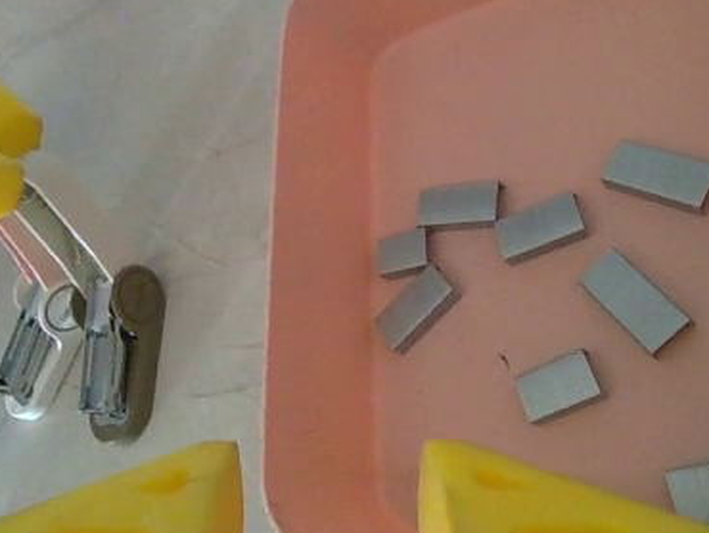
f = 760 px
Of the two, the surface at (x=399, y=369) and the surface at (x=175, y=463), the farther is the surface at (x=399, y=369).
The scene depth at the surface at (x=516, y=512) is 74mm.
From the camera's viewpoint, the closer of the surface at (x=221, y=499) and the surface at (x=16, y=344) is the surface at (x=221, y=499).
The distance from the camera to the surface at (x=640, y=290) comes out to 191mm.
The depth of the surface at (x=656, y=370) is 188mm.
